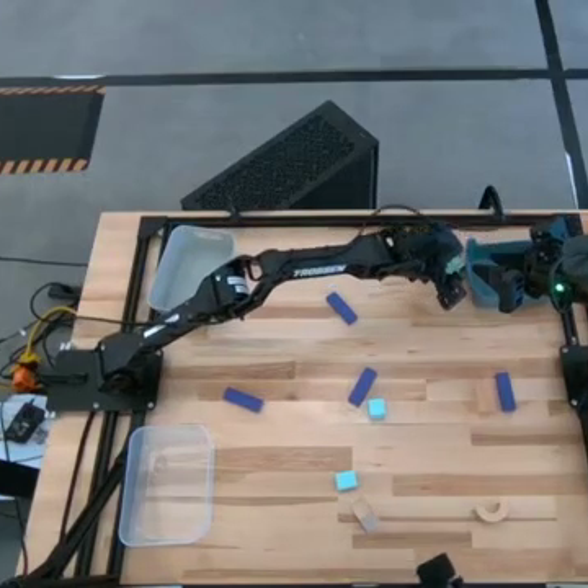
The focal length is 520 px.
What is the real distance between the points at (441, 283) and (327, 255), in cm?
26.1
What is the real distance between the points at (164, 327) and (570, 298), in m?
0.643
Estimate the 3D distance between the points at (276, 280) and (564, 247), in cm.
42.9
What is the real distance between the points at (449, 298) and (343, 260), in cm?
23.9
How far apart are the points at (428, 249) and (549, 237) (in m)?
0.247
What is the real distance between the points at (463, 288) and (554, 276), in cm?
26.6
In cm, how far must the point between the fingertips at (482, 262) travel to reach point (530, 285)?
9.8
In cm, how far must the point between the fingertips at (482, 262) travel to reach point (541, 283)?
11.2
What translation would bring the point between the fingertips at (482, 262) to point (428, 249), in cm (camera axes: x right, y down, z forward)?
-7.3, -2.8, 8.3
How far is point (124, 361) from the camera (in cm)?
89.3
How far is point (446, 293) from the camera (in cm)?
98.7
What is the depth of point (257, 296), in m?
0.826
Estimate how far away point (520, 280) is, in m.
0.699
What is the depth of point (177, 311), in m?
0.876
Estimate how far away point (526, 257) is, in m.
0.803
